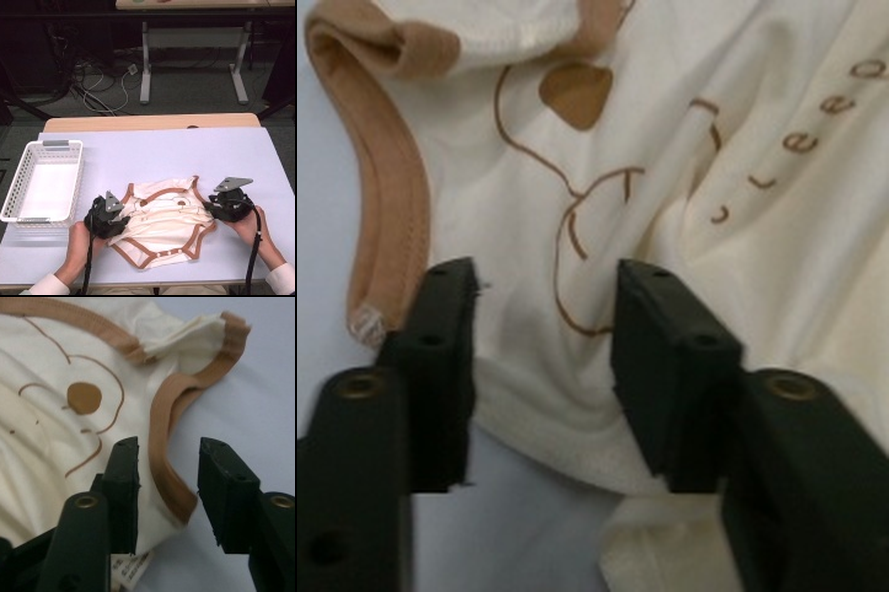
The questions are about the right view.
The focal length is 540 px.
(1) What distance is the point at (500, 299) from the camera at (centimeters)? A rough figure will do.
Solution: 10
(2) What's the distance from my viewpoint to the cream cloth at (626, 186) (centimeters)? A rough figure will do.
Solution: 12
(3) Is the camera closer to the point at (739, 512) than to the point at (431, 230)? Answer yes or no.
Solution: Yes.
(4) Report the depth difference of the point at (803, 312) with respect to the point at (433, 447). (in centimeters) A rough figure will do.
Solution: 3
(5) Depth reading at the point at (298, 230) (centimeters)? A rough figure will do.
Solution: 13
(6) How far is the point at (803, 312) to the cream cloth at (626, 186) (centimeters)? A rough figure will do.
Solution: 4
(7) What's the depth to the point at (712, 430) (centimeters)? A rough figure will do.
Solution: 8
